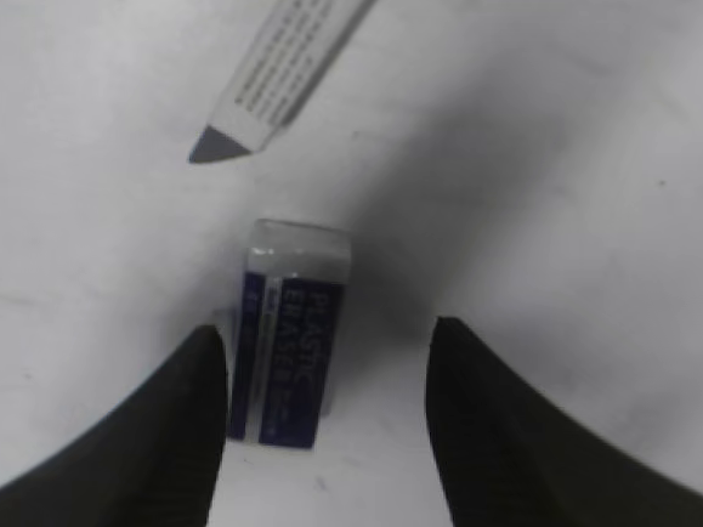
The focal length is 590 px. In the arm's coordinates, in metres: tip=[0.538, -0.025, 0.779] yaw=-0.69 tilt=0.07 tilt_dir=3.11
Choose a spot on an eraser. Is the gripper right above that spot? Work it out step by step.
Eraser: at (288, 347)
Where the gripper would land: (328, 364)
Error right in the picture ≈ -0.009 m
Error up in the picture ≈ 0.004 m
Picture right, in the arm's axes = (cos(yaw), sin(yaw)) = (cos(-0.69), sin(-0.69)) = (0.771, -0.637)
Picture up, in the arm's axes = (-sin(yaw), cos(yaw)) = (0.637, 0.771)
Move = error right * picture right + error up * picture up = -0.009 * (0.771, -0.637) + 0.004 * (0.637, 0.771) = (-0.004, 0.009) m
New position = tip + move = (0.538, -0.025) + (-0.004, 0.009) = (0.534, -0.016) m
Distance to move = sqrt((-0.004)^2 + 0.009^2) = 0.010 m
Lined up (within 0.02 m)? 0.010 < 0.02, so yes
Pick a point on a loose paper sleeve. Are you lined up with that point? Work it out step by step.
Loose paper sleeve: at (296, 55)
Where the gripper would land: (328, 364)
Error right in the picture ≈ -0.005 m
Error up in the picture ≈ 0.062 m
Picture right, in the arm's axes = (cos(yaw), sin(yaw)) = (cos(-0.69), sin(-0.69)) = (0.771, -0.637)
Picture up, in the arm's axes = (-sin(yaw), cos(yaw)) = (0.637, 0.771)
Move = error right * picture right + error up * picture up = -0.005 * (0.771, -0.637) + 0.062 * (0.637, 0.771) = (0.036, 0.051) m
New position = tip + move = (0.538, -0.025) + (0.036, 0.051) = (0.574, 0.026) m
Distance to move = sqrt(0.036^2 + 0.051^2) = 0.062 m
Lined up (within 0.02 m)? 0.062 >= 0.02, so no
